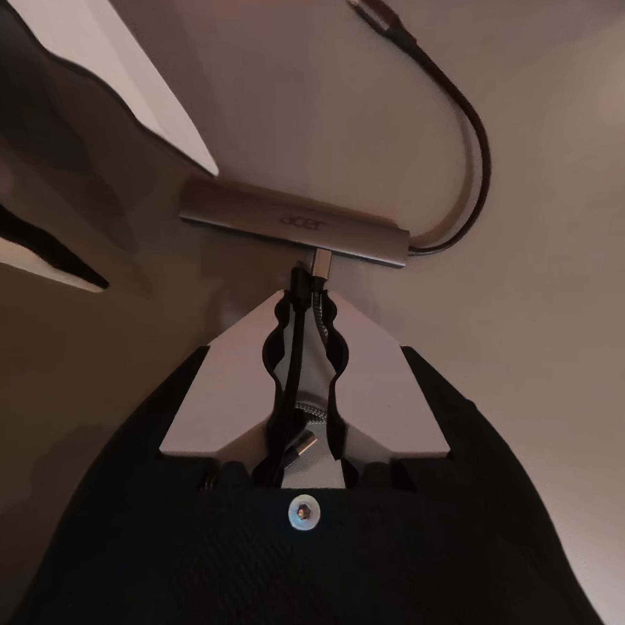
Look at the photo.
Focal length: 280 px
Prompt: The silver usb-c plug at pixel (322, 268): more than 8 centimeters from the lens or not? Return JSON.
Response: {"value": true}

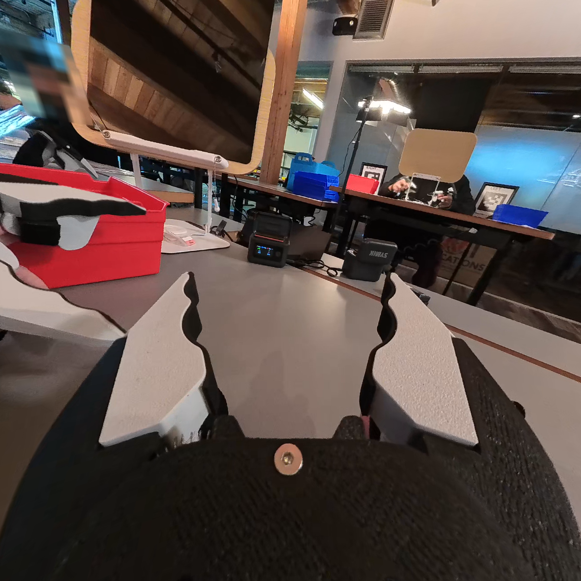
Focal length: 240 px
Prompt: The red bin at pixel (110, 245): more than 60 centimeters from the lens or not? Return JSON.
Response: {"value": false}

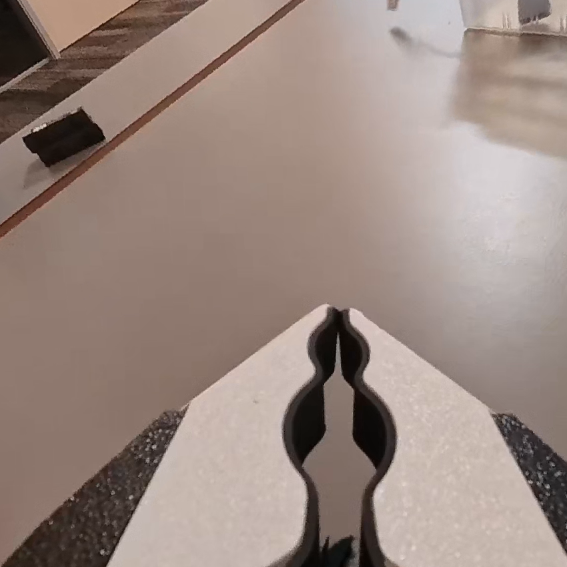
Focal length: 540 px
Prompt: The surface at (407, 550): more than 11 centimeters from the lens or not? Return JSON.
Response: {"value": false}

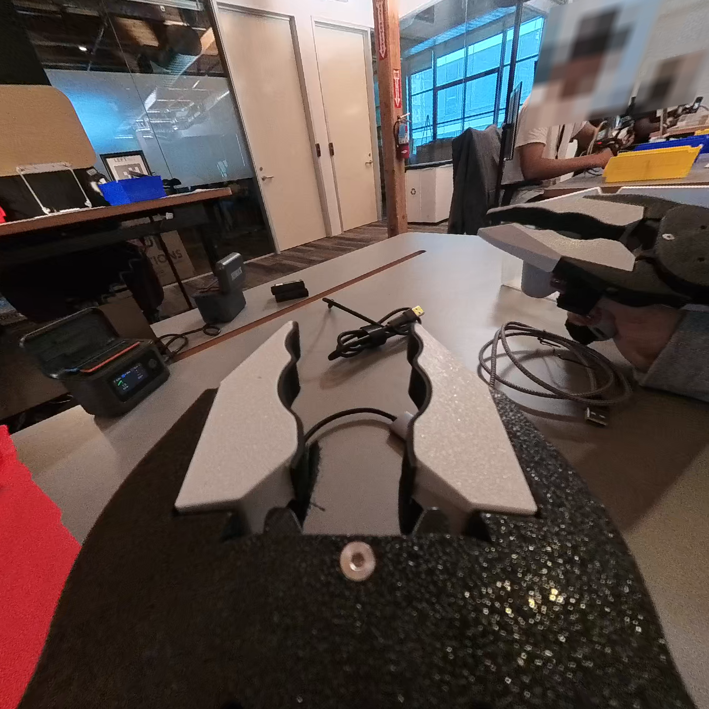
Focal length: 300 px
Prompt: The surface at (497, 276): more than 70 centimeters from the lens or not? Return JSON.
Response: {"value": false}

